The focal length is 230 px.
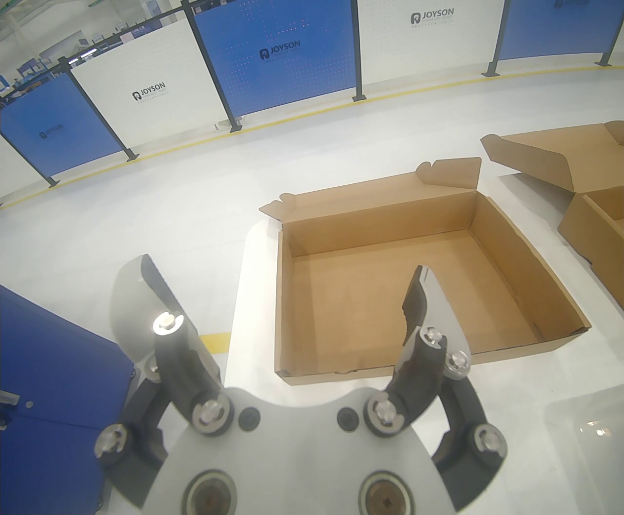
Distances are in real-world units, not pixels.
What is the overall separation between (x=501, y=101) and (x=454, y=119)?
1.983 feet

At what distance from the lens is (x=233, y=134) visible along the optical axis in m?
2.816

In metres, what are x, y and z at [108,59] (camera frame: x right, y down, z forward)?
(-2.023, -2.062, 2.200)

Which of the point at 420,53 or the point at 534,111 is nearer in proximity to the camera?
the point at 534,111

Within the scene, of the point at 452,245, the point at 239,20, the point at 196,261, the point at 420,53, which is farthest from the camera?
the point at 420,53

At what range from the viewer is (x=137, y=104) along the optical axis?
258.3 centimetres

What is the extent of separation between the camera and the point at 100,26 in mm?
2129

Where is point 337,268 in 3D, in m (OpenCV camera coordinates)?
(0.057, 0.018, 0.383)

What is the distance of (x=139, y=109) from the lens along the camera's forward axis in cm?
263.0

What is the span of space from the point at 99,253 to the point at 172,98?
1.961 m

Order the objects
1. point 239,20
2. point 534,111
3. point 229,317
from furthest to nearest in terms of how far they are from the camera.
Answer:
1. point 239,20
2. point 534,111
3. point 229,317

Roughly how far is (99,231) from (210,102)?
1863 mm

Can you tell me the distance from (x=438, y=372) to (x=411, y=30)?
332.3 cm

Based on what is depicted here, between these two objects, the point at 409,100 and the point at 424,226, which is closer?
the point at 424,226

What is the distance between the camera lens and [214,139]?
2832mm

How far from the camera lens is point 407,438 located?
2.19 inches

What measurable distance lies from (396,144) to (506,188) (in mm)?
1749

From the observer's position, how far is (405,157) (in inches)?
69.64

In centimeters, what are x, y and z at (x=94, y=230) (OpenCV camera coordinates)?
(-189.2, -23.8, 204.0)

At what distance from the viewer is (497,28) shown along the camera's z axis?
210.4 centimetres

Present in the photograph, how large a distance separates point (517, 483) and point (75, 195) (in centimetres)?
398.5

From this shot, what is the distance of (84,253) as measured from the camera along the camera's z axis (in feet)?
6.040

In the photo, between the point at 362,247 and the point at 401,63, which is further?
the point at 401,63
